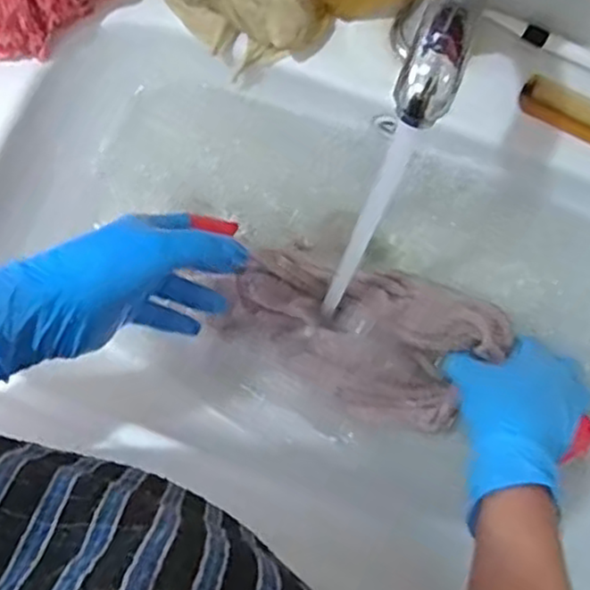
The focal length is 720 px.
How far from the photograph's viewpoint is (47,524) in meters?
0.22

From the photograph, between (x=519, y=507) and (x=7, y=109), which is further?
(x=7, y=109)

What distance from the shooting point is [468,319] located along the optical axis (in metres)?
0.56

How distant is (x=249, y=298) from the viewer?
0.56 metres

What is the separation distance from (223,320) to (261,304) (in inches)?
1.45

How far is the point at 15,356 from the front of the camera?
0.36 metres

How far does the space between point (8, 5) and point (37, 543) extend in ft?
1.34

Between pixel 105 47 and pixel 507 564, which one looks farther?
pixel 105 47

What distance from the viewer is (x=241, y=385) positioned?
0.56m

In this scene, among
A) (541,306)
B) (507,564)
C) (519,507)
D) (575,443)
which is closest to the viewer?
(507,564)

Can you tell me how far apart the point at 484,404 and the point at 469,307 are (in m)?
0.07

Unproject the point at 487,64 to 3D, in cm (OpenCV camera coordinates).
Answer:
(14.7, -17.6, 55.7)

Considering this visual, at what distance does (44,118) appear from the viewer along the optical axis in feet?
1.80

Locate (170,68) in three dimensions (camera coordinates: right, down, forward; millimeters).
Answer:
(-104, -188, 594)

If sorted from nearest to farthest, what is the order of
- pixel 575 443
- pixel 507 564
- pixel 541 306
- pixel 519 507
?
pixel 507 564 < pixel 519 507 < pixel 575 443 < pixel 541 306

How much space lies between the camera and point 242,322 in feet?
1.88

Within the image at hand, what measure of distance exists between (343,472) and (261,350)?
0.369ft

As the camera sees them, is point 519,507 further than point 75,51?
No

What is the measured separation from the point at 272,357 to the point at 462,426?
15.3 centimetres

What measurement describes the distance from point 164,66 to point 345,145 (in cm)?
16.5

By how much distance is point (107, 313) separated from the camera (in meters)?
0.39

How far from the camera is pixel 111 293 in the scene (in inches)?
15.06

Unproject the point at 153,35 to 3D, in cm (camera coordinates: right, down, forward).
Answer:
(-11.4, -20.8, 57.4)
